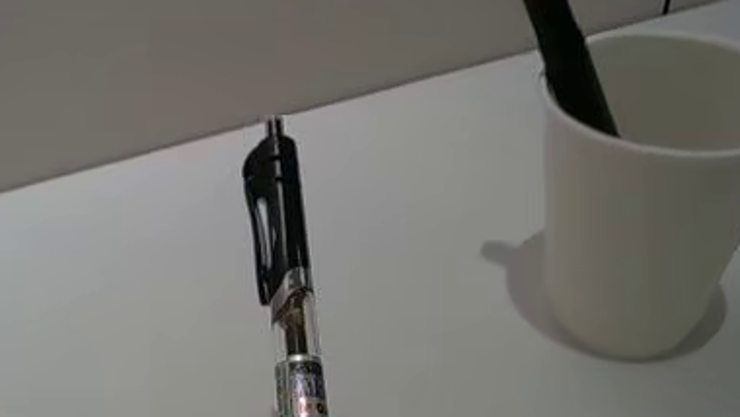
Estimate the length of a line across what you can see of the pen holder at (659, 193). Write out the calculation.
True span ≈ 12.3 cm
Edges: (557, 317), (710, 39)
Span in the image = sqrt((710 - 557)^2 + (317 - 39)^2) = 317 px
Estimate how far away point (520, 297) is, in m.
0.35
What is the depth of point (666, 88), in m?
0.30
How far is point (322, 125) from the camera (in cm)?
47.8
